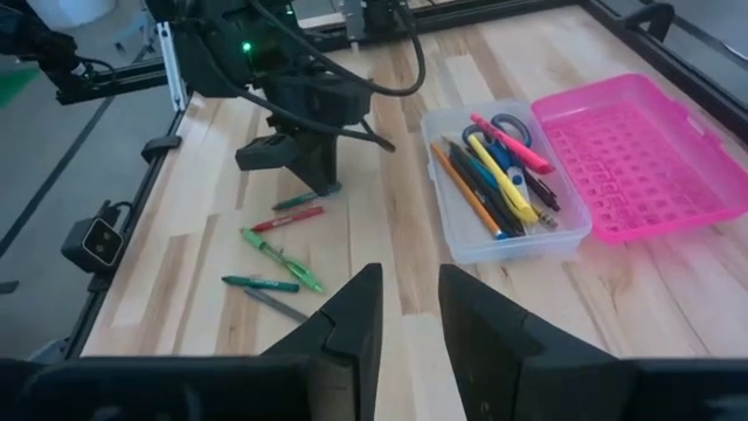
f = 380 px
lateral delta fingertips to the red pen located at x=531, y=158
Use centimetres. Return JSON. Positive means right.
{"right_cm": 15.4}
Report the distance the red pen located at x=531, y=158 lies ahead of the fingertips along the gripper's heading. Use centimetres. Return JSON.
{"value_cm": 30.1}
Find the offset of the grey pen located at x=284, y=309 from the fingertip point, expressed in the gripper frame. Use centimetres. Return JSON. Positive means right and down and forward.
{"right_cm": -9.9, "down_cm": 15.9, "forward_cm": 21.5}
